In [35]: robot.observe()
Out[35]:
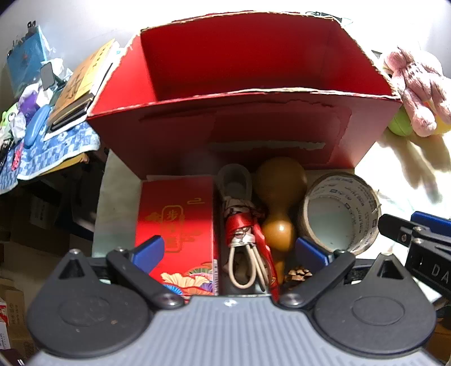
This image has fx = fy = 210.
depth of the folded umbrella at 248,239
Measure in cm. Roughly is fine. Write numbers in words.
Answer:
Eighteen centimetres.
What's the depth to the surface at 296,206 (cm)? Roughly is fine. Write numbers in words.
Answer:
Twenty-one centimetres.
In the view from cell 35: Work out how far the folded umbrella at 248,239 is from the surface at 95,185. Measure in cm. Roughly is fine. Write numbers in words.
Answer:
Eighty-six centimetres.
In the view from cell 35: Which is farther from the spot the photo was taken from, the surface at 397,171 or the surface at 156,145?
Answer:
The surface at 397,171.
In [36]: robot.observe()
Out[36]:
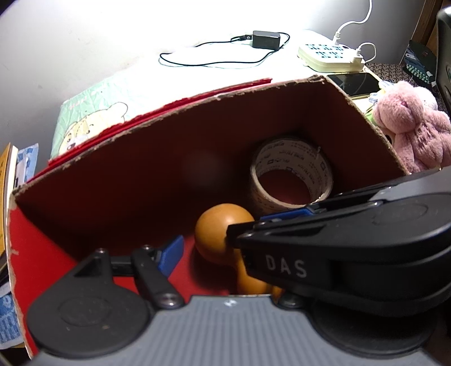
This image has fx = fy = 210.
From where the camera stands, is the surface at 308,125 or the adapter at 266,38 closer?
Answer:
The surface at 308,125.
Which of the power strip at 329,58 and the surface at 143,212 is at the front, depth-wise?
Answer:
The surface at 143,212.
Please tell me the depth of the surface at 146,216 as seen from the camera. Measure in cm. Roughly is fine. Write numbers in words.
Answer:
Twenty-two centimetres.
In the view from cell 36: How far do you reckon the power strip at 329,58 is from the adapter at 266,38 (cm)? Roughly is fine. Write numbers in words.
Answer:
Fifteen centimetres.
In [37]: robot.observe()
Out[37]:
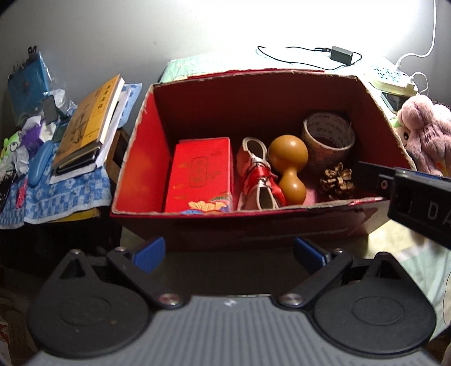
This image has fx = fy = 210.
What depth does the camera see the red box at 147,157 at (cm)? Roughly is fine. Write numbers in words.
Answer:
Twenty-three centimetres.
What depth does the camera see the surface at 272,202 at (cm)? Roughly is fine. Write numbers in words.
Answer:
Twenty-four centimetres.
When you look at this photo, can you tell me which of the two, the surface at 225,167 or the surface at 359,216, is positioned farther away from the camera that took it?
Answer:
The surface at 225,167.
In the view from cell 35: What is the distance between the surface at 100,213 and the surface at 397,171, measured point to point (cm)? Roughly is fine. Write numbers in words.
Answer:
Forty-four centimetres.
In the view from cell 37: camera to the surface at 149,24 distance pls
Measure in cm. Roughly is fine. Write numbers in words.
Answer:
Forty-two centimetres.
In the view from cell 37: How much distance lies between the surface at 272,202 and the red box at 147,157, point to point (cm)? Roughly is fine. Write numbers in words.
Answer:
Sixteen centimetres.
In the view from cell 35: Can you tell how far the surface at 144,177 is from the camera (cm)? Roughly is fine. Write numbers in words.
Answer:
Twenty-six centimetres.
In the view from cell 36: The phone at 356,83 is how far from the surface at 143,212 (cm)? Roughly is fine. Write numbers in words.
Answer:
Forty-seven centimetres.
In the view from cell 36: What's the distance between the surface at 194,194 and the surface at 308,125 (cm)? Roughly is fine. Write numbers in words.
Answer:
Fourteen centimetres.
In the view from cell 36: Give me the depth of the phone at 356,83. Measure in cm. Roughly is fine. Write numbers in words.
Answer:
Thirty-six centimetres.
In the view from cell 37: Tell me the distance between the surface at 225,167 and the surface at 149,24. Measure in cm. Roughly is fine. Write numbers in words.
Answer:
Fifty-two centimetres.
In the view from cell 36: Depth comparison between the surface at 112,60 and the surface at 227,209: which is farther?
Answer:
The surface at 112,60.
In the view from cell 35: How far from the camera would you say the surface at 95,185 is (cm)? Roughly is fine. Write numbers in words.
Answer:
Seventy-nine centimetres.
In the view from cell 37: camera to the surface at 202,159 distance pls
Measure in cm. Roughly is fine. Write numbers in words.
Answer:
Twenty-eight centimetres.
